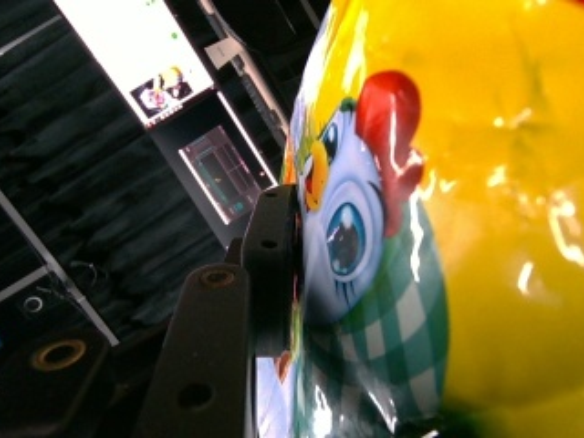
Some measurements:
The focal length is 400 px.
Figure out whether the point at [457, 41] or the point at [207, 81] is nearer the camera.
the point at [457, 41]
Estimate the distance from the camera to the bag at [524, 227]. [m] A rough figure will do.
approx. 0.05 meters
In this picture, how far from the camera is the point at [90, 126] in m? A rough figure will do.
approx. 2.12 meters
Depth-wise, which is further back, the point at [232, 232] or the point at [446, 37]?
the point at [232, 232]
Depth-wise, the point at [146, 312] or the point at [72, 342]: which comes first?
the point at [72, 342]
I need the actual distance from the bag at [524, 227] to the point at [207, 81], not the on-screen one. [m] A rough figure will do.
approx. 1.76 meters
